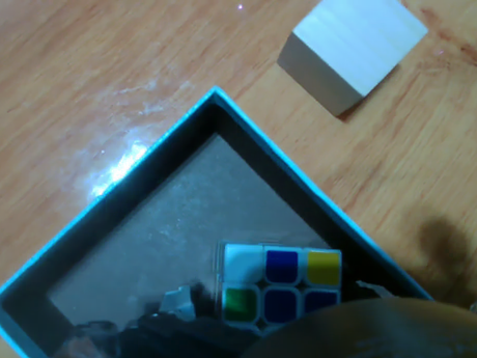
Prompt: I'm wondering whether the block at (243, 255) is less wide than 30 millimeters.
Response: Yes.

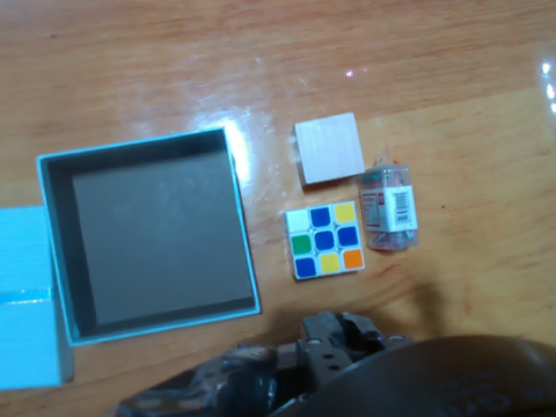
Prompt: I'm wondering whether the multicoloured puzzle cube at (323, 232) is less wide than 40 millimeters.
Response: No.

